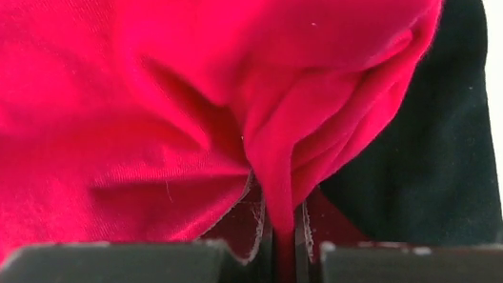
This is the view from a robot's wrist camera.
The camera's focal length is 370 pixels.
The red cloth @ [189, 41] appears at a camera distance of 4 inches.
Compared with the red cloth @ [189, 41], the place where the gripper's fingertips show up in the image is lower.
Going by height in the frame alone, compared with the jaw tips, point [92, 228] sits lower.
